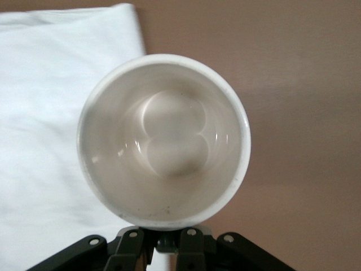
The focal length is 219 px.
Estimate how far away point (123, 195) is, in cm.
14.2
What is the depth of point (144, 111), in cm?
19.1
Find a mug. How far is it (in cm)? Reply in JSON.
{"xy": [164, 141], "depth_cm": 20.4}
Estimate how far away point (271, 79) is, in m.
0.277
